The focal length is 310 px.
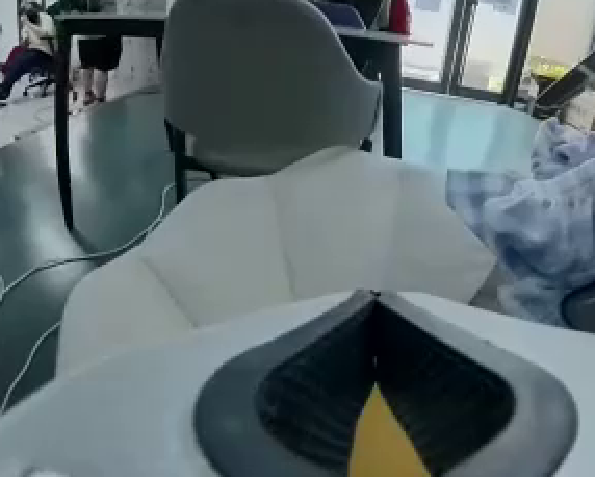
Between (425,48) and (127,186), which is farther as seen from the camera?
(425,48)

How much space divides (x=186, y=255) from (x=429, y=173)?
456 mm

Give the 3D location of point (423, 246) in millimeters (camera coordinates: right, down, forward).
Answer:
(220, 22, 541)

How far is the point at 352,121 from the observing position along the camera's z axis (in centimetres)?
54.2

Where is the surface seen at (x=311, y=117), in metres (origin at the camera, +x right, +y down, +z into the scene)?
(0.018, -0.203, 0.510)

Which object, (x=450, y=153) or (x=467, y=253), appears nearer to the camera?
(x=467, y=253)

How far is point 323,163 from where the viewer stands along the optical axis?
0.581 meters

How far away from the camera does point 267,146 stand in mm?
568

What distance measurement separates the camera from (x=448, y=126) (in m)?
2.341

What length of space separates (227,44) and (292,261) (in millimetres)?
369

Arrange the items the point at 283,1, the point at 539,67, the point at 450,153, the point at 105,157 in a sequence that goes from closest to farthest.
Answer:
the point at 283,1 → the point at 105,157 → the point at 450,153 → the point at 539,67

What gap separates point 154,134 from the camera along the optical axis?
1.891 metres

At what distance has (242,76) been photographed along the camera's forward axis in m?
0.449

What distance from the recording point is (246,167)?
664 millimetres

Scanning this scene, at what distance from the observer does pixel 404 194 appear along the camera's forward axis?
21.91 inches

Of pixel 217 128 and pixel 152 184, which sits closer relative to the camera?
pixel 217 128

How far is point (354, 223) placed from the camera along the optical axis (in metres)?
0.560

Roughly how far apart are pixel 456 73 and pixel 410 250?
11.380 ft

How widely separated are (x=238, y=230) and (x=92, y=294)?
24.4cm

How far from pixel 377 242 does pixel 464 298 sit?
0.190 meters

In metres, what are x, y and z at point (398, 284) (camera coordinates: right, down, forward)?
(0.176, 0.087, 0.559)

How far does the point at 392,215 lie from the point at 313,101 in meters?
0.248

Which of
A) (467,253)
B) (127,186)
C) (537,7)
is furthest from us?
(537,7)
